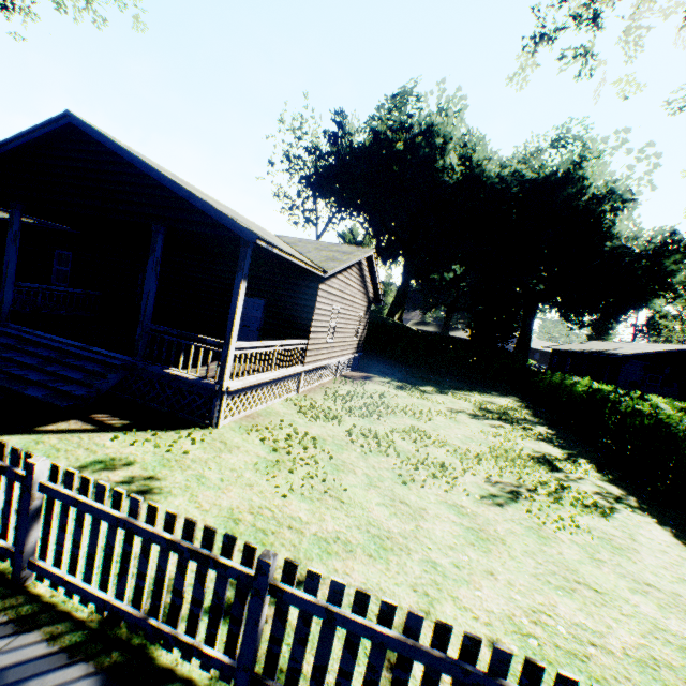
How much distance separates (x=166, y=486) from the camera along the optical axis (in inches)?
217

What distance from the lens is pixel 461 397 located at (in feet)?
63.6

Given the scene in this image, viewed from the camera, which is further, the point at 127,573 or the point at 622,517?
the point at 622,517

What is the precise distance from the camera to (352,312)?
17953 mm

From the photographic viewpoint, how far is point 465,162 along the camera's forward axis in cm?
3519

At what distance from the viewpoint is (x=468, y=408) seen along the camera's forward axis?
54.7 feet

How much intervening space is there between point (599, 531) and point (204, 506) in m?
7.66

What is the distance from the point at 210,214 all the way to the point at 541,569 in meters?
8.90

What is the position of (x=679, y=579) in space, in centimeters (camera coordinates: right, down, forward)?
(572, 402, 584)

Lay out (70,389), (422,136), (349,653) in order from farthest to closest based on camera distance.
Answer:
(422,136) → (70,389) → (349,653)

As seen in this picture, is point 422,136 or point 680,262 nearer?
point 680,262

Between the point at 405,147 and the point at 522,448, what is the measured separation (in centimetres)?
3490

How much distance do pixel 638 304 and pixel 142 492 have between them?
44.6 meters

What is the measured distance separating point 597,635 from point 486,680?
3.29 m

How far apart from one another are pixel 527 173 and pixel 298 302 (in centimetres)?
3122

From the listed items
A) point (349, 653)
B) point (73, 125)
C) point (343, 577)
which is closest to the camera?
point (349, 653)

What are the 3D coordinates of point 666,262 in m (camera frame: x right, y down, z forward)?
(27.50, -6.89, 29.19)

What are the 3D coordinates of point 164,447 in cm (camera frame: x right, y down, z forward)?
(-352, 206, 676)

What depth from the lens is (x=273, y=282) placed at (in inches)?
515

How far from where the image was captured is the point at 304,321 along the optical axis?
12773 millimetres

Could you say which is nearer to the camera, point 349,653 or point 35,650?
point 349,653

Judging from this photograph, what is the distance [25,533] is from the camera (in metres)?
3.31

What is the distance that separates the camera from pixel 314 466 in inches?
285
